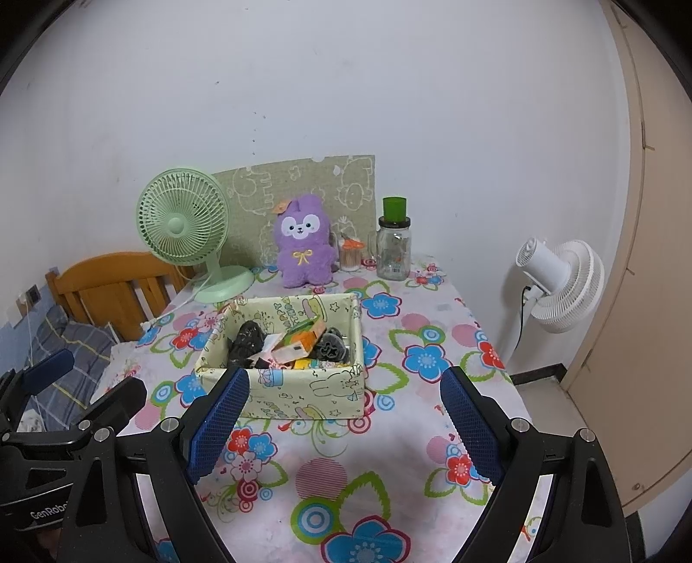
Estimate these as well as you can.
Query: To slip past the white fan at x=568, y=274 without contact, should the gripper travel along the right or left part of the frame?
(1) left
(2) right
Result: (1)
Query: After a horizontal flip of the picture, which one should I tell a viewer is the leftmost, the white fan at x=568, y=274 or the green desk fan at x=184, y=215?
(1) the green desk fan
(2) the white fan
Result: (2)
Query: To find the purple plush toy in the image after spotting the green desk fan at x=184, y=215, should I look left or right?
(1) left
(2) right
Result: (2)
